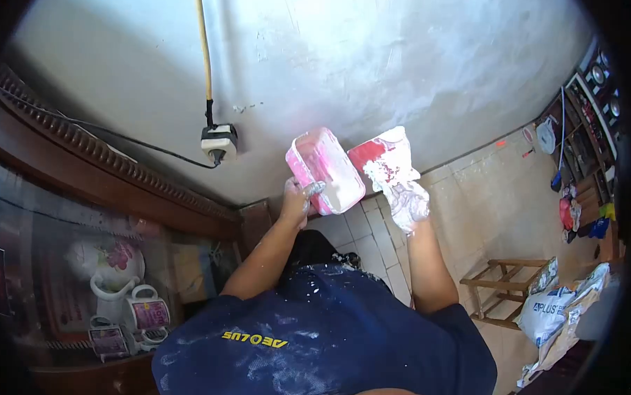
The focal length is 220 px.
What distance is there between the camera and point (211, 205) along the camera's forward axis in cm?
59.4

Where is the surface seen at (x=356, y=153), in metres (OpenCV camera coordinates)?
(0.083, -0.087, 0.420)

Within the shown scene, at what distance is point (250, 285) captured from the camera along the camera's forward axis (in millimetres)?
371

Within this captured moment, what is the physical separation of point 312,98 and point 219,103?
204 millimetres

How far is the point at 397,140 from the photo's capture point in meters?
0.360

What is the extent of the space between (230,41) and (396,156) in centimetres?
35.7

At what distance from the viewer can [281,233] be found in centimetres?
42.1

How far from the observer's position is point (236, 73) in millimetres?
313

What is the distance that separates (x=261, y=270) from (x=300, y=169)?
22.5cm

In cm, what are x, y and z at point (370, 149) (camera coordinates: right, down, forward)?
(10.8, -9.2, 40.1)

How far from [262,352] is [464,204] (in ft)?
5.419

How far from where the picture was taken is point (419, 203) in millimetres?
372

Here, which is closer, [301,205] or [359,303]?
[359,303]

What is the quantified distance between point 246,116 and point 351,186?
0.966 feet

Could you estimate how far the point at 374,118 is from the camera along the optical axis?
0.600 meters

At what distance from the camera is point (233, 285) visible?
0.373 m

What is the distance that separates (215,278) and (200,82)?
51.7 cm

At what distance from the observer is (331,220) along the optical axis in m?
1.392

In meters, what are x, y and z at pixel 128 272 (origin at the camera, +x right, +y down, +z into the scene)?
(-0.399, 0.168, 0.309)
